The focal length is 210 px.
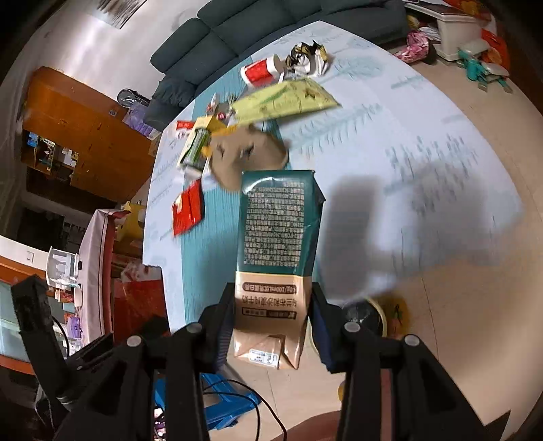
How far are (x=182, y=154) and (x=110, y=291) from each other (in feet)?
2.812

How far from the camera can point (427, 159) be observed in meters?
0.162

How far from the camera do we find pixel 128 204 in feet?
4.116

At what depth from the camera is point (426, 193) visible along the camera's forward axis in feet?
0.519

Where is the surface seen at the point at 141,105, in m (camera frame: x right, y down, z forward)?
(-1.335, -1.308, 1.498)

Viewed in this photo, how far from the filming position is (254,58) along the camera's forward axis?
42.5cm

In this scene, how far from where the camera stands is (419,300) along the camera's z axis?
5.84 inches

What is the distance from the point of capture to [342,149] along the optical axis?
0.724 ft

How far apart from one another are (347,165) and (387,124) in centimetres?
7.8

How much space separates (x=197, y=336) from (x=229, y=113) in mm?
420

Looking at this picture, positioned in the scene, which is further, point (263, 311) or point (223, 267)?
point (223, 267)

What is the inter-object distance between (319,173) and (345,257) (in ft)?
0.336

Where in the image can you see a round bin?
(367, 315)

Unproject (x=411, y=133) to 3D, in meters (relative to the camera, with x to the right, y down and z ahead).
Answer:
(0.157, -0.113, 0.176)

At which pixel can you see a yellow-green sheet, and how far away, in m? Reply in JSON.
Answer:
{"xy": [285, 101], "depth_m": 0.233}

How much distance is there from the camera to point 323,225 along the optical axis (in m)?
0.213

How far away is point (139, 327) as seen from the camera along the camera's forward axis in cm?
15.6

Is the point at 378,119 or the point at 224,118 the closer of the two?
the point at 378,119

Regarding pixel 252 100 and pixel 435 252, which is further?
pixel 252 100
